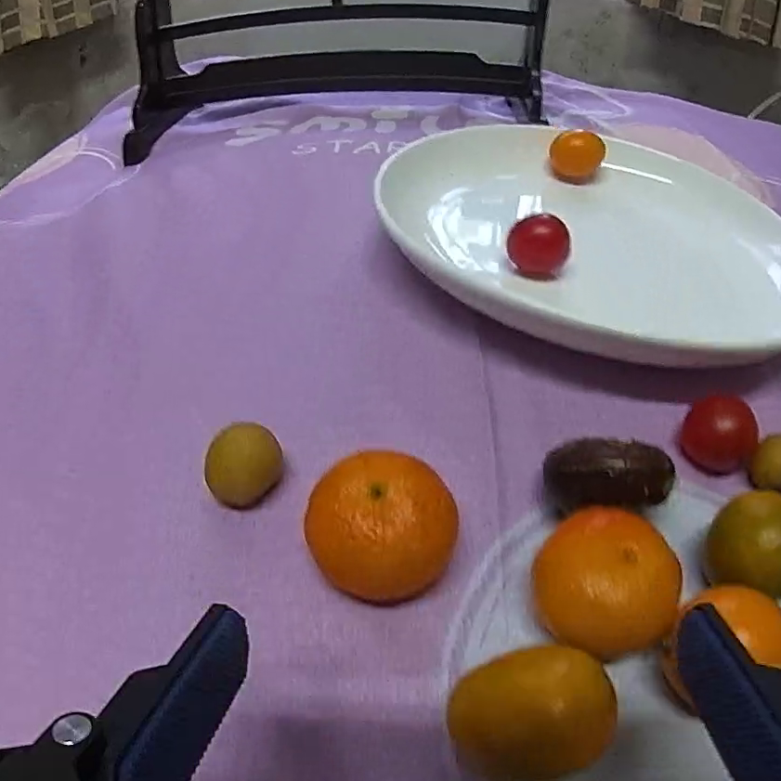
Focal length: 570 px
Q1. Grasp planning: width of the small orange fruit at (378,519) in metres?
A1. About 0.043 metres.

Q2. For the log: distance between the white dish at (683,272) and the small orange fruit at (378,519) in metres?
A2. About 0.237 metres.

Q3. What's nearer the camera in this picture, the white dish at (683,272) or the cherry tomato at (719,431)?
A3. The cherry tomato.

